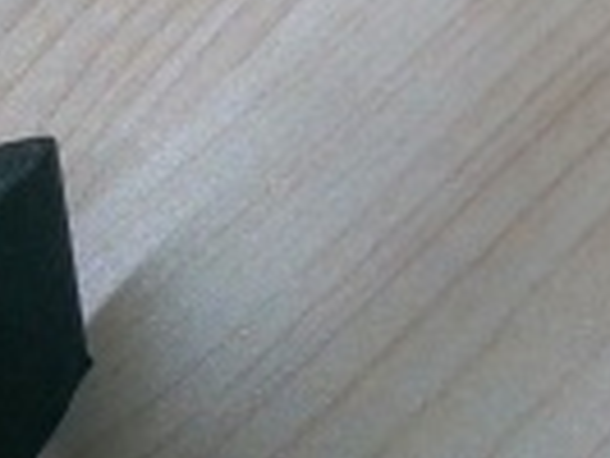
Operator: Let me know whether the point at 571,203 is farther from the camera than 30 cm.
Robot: no
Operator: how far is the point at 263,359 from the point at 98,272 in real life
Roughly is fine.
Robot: approx. 2 cm
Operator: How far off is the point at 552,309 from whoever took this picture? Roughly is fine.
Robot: approx. 10 cm
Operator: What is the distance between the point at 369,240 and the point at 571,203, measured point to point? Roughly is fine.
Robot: approx. 2 cm
